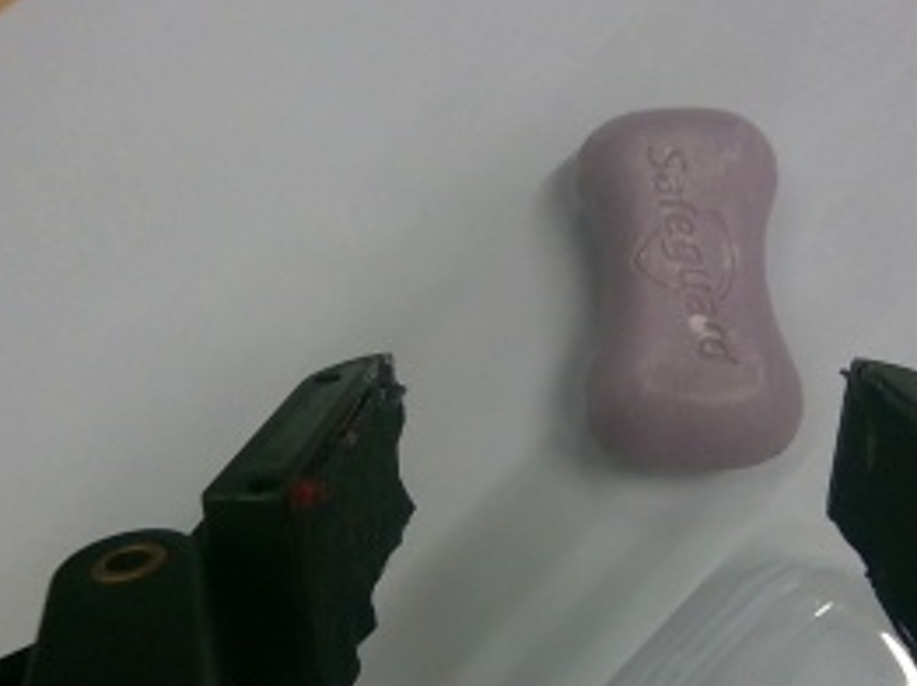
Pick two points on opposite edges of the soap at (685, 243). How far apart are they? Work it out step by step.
Actual size ≈ 9.0 cm
Opposite edges: (678, 109), (698, 472)
Apparent size = √((698 − 678)² + (472 − 109)²) = 364 px
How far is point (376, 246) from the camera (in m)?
0.22
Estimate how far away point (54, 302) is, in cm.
21.6
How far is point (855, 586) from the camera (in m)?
0.18
